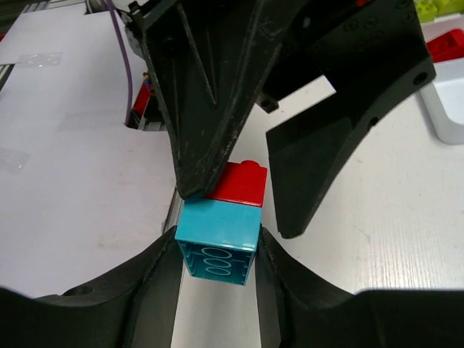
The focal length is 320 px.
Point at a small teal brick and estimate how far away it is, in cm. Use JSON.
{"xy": [217, 233], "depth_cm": 12.2}
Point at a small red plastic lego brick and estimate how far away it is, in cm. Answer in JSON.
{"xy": [241, 186], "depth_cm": 13.1}
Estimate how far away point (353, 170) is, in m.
0.392
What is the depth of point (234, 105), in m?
0.116
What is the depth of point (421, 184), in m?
0.362
